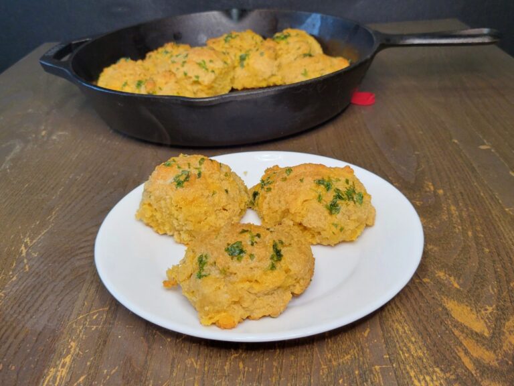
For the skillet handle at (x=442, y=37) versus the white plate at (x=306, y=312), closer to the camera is the white plate.
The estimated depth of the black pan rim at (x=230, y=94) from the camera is 628 millimetres.
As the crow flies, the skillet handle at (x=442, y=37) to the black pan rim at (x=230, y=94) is 233 millimetres.
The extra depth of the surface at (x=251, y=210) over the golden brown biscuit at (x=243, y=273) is 105 millimetres.
